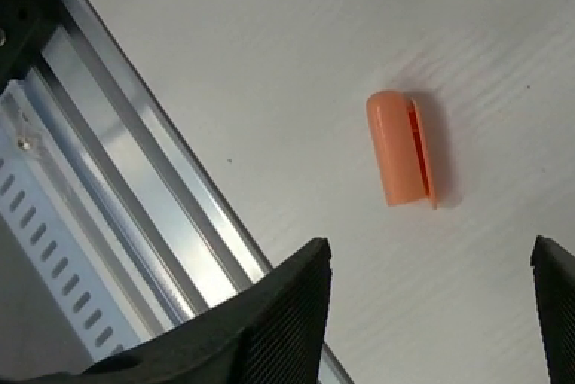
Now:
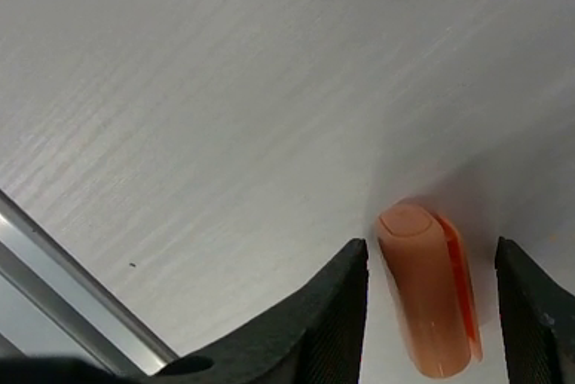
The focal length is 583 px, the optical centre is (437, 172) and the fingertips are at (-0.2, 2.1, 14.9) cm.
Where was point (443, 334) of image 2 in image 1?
[400, 175]
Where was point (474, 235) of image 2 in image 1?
[428, 106]
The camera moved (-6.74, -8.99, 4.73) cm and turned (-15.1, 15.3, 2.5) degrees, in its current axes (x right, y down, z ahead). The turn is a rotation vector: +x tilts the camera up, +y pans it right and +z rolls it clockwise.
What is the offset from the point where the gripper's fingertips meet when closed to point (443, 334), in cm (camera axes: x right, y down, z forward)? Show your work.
Match in image 1: (400, 175)
Lens distortion: small
With the camera's turn undone = (400, 175) rotated by (15.1, -15.3, -2.5) degrees = (228, 18)
Parallax in y = 18 - 334 = -316 px
Pixels from centre = 18 - 172 = -154 px
Depth = (focal length * move down - pixels from centre * move ahead) / parallax = (583 * (-8.99) - (-154) * 4.73) / (-316) = (-5241.17 - (-728.42)) / (-316) = -4512.75 / (-316) = 14.3 cm
Right of the camera = (x - centre x) * depth / focal length = (443 - 437) * 14.3 / 583 = 0.1 cm
Down from the camera = (y - centre y) * depth / focal length = (334 - 172) * 14.3 / 583 = 4.0 cm
Offset = (right, down, depth) - fingertips = (0.1, 4.0, 14.3) - (-0.2, 2.1, 14.9) = (0.3, 1.9, -0.6) cm
Between the fingers? yes
